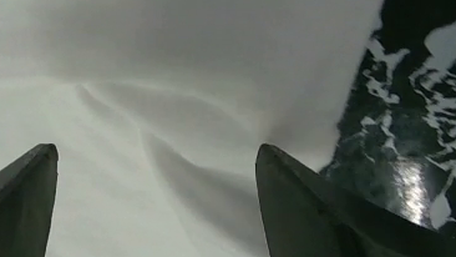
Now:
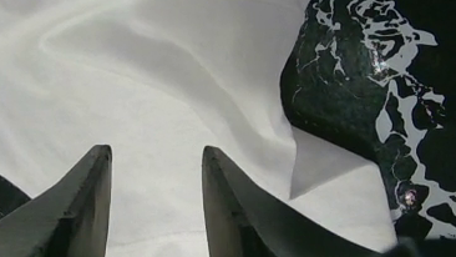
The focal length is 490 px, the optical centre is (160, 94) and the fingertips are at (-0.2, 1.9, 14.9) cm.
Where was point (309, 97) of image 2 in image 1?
[348, 174]
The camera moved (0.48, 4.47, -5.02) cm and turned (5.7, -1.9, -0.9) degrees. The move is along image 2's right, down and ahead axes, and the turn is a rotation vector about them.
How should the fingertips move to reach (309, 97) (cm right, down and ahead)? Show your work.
Match in image 1: (348, 174)
Lens distortion: small
Corrected for the turn = (348, 174) rotated by (-5.7, 1.9, 0.9) degrees = (370, 230)
Parallax in y = 230 - 97 = 133 px
Pixels from centre = 230 - 94 = 136 px
Depth = (focal length * move down - pixels from centre * move ahead) / parallax = (490 * 4.47 - 136 * (-5.02)) / 133 = (2190.3 - (-682.72)) / 133 = 2873.02 / 133 = 21.6 cm
Right of the camera = (x - centre x) * depth / focal length = (309 - 160) * 21.6 / 490 = 6.6 cm
Down from the camera = (y - centre y) * depth / focal length = (97 - 94) * 21.6 / 490 = 0.1 cm
From the fingertips = (right, down, depth) - fingertips = (6.6, 0.1, 21.6) - (-0.2, 1.9, 14.9) = (6.8, -1.8, 6.7) cm
Would closing now pinch that exact spot? no
